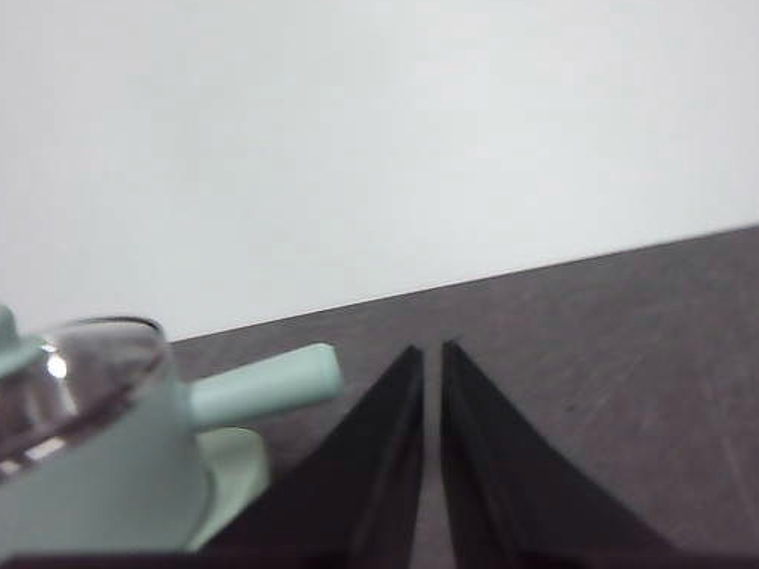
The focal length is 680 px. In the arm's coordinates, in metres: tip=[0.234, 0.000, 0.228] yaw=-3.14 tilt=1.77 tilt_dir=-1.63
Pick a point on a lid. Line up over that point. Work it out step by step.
Lid: at (21, 396)
Going straight down, the gripper lands: below the picture
Error right in the picture ≈ -0.212 m
Error up in the picture ≈ 0.191 m
Picture right, in the arm's axes = (cos(yaw), sin(yaw)) = (cos(-3.14), sin(-3.14)) = (-1.000, -0.002)
Picture up, in the arm's axes = (-sin(yaw), cos(yaw)) = (0.002, -1.000)
Move = error right × picture right + error up × picture up = -0.212 × (-1.000, -0.002) + 0.191 × (0.002, -1.000) = (0.212, -0.191) m
New position = tip + move = (0.234, 0.000) + (0.212, -0.191) = (0.446, -0.191) m
Length of the move = √(0.212² + (-0.191)²) = 0.285 m
Lined up to begin with (within 0.02 m)? 0.285 ≥ 0.02, so no
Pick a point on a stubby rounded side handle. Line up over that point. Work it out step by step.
Stubby rounded side handle: at (304, 376)
Going straight down, the gripper lands: below the picture
Error right in the picture ≈ -0.089 m
Error up in the picture ≈ 0.223 m
Picture right, in the arm's axes = (cos(yaw), sin(yaw)) = (cos(-3.14), sin(-3.14)) = (-1.000, -0.002)
Picture up, in the arm's axes = (-sin(yaw), cos(yaw)) = (0.002, -1.000)
Move = error right × picture right + error up × picture up = -0.089 × (-1.000, -0.002) + 0.223 × (0.002, -1.000) = (0.089, -0.223) m
New position = tip + move = (0.234, 0.000) + (0.089, -0.223) = (0.323, -0.223) m
Length of the move = √(0.089² + (-0.223)²) = 0.240 m
Lined up to begin with (within 0.02 m)? 0.240 ≥ 0.02, so no
